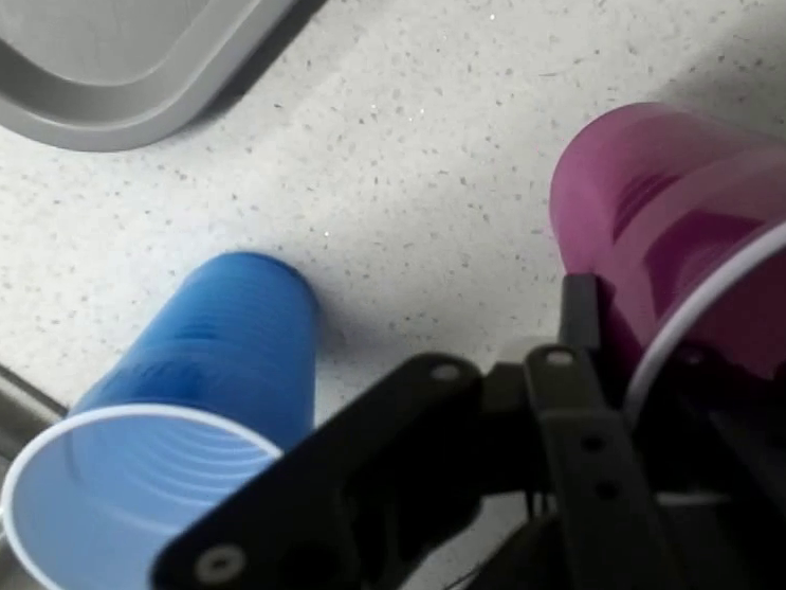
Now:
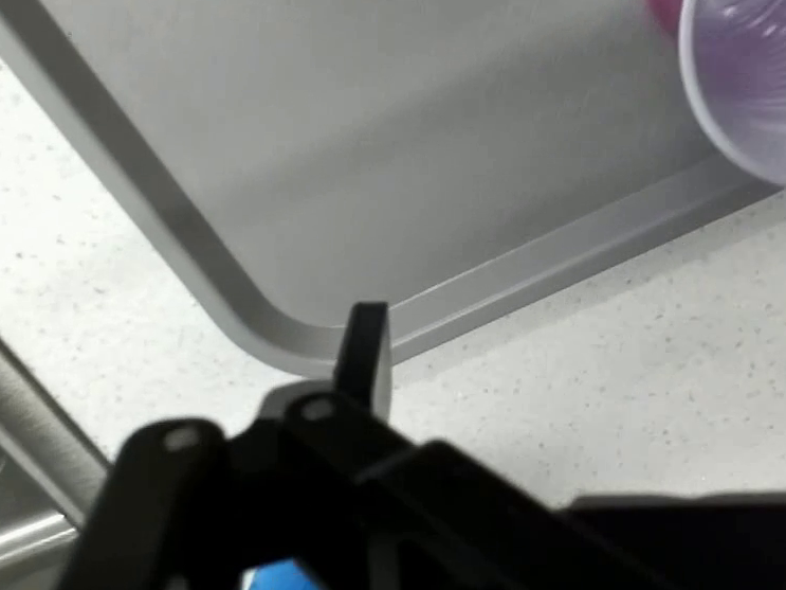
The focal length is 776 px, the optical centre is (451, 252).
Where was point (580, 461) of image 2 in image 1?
[525, 185]
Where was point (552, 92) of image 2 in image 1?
out of view
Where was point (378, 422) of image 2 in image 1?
on the gripper
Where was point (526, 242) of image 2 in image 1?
out of view
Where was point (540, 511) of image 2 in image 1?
on the gripper
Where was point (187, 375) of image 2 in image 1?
[7, 208]
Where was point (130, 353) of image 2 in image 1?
out of view
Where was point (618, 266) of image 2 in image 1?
out of view
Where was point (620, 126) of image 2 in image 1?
out of view
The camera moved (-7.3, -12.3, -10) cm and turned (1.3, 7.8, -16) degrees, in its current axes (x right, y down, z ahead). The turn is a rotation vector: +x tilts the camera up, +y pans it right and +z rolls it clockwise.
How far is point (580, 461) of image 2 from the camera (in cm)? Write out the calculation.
In image 1: (525, 185)
Lens distortion: small
Corrected for the turn = (525, 185) rotated by (-1.3, -7.8, 16) degrees = (433, 211)
Parallax in y = 211 - 461 = -250 px
Pixels from centre = 211 - 252 = -41 px
Depth = (focal length × move down - pixels from centre × move ahead) / parallax = (776 × (-12.3) - (-41) × (-10)) / (-250) = (-9544.8 - 410) / (-250) = -9954.8 / (-250) = 39.8 cm
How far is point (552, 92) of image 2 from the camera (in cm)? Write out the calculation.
In image 1: out of view, so can't triangulate
Depth ≈ 31.5 cm
